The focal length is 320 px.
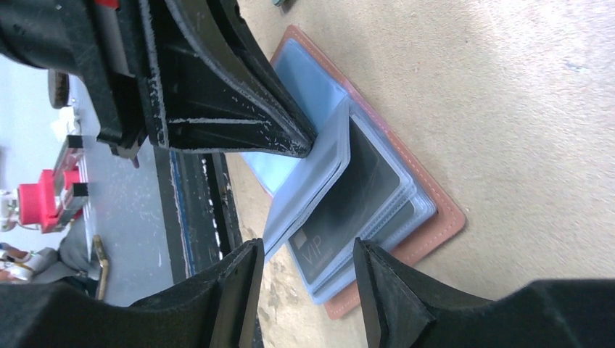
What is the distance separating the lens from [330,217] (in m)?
0.181

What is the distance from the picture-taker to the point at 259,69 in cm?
16.0

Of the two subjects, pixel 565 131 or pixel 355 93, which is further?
pixel 355 93

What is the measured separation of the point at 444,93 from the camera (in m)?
0.143

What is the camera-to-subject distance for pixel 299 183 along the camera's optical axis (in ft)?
0.583

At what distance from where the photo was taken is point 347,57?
0.181 meters

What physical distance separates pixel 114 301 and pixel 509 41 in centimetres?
64.5

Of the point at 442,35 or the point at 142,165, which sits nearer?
the point at 442,35

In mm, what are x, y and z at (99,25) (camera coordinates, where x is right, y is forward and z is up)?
(-75, 109, 54)

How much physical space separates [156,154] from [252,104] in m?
0.271

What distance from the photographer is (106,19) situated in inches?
4.26

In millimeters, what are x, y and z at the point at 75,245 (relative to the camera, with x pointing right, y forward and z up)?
(-629, 823, -177)

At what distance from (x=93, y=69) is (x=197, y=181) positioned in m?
0.202

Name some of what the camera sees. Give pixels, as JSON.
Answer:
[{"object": "raised clear sleeve", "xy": [308, 192]}]

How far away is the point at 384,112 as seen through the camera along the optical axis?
0.165 m

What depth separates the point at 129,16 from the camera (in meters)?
0.105

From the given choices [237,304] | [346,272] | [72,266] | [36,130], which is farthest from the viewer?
[36,130]

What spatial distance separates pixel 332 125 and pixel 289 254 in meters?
0.102
